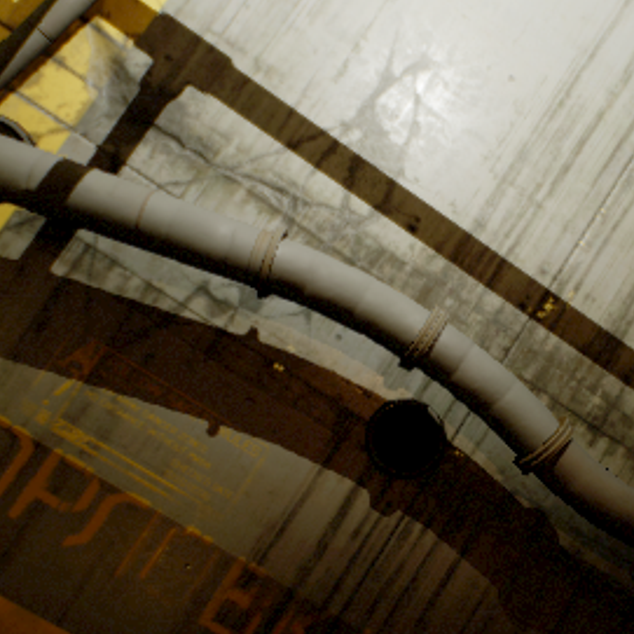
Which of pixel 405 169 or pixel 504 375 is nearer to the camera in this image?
pixel 504 375

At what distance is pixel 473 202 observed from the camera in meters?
7.94

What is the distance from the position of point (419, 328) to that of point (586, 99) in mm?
3497

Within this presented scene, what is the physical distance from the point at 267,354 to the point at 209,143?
212 cm

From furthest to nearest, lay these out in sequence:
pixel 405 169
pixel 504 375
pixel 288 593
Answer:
pixel 405 169 → pixel 288 593 → pixel 504 375

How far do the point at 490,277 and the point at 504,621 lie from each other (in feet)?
12.0

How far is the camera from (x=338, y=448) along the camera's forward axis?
25.0 ft

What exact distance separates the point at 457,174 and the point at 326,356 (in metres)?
2.34

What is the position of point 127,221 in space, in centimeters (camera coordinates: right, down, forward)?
(-145, -72, 675)

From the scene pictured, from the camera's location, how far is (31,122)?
8131mm

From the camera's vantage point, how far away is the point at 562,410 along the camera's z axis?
7.62 metres

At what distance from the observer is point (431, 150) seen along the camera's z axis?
8.02 metres

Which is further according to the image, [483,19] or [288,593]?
[483,19]

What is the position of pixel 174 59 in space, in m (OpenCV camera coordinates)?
(-1.26, -2.42, 8.19)

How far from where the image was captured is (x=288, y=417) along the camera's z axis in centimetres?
769

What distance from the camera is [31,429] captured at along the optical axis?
7742mm

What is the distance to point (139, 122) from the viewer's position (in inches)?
319

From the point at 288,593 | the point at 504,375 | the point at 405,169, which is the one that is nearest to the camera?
the point at 504,375

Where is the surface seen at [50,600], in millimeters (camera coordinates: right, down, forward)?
(-2477, 2733, 7519)

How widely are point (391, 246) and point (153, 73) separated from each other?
9.11 feet

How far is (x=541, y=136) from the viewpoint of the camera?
802 cm

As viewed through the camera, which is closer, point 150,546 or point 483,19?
point 150,546

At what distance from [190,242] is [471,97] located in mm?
3420
